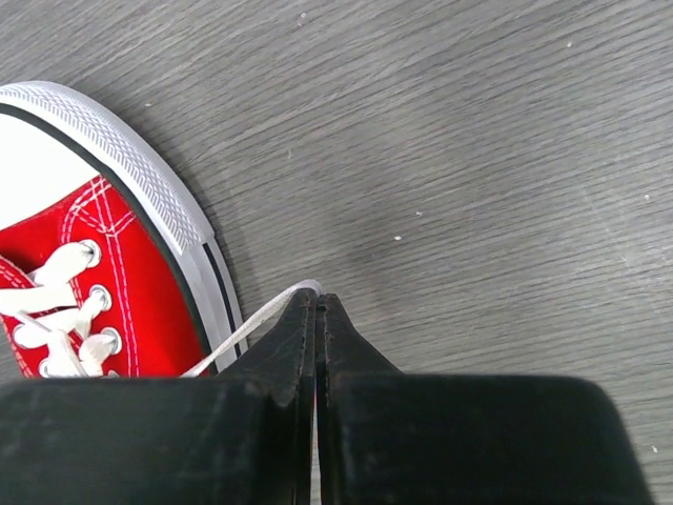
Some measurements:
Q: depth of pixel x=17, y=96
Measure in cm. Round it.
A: 15 cm.
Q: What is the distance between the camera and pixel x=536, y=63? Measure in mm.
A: Around 146 mm.
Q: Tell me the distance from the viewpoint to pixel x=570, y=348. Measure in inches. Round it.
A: Depth: 6 in.
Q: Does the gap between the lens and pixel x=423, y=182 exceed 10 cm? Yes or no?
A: Yes
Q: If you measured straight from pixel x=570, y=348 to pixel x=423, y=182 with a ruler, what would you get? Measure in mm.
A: Close to 76 mm.
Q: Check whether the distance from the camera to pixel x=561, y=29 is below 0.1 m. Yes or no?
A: No
